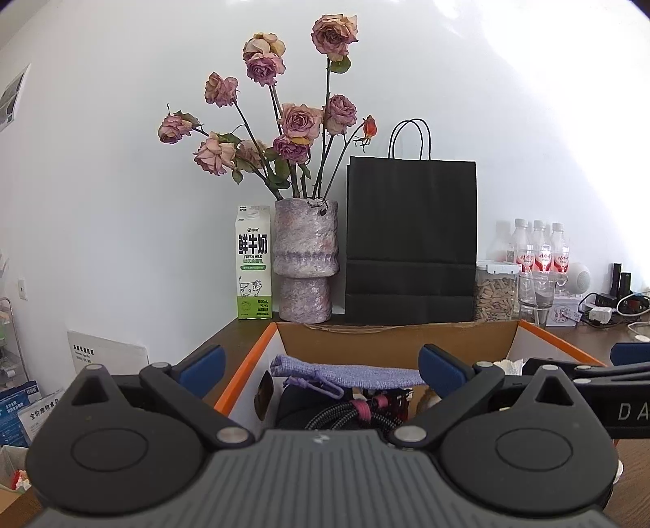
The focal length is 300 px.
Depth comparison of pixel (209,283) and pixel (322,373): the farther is pixel (209,283).
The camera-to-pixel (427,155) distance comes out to 614 millimetres.
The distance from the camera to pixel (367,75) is 602 millimetres.
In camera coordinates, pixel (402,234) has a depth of 547 millimetres.
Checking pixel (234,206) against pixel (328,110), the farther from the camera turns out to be pixel (234,206).
